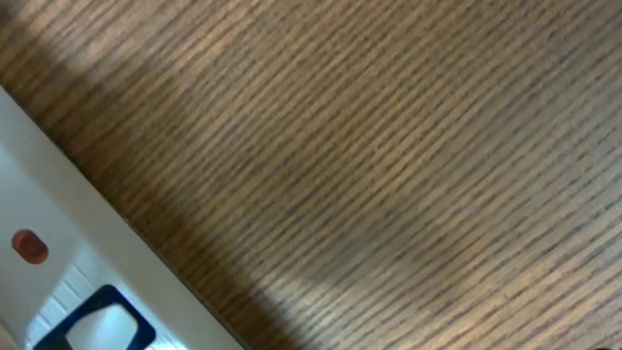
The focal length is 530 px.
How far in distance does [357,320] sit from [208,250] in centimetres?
4.0

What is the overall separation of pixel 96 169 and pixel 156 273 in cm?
2.9

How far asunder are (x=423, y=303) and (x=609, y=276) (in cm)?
4.3

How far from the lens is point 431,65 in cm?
11.4

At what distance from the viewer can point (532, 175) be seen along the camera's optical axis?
4.55 inches

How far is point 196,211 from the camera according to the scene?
0.412ft

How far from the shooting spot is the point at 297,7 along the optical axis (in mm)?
115

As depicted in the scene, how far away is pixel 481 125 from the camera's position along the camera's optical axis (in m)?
0.115

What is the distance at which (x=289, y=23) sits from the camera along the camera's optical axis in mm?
116

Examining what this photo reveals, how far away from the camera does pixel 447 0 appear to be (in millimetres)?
111

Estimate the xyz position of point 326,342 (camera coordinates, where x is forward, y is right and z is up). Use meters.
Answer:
(0.128, 0.004, -0.041)

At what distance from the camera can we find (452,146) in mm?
117

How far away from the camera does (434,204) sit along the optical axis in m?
0.119

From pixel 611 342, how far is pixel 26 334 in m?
0.129

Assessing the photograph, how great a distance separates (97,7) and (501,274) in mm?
110

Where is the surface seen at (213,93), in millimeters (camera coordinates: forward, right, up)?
(120, -22, 19)

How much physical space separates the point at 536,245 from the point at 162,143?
0.294 ft

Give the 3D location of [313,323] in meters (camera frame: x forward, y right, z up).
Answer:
(0.127, 0.001, -0.036)
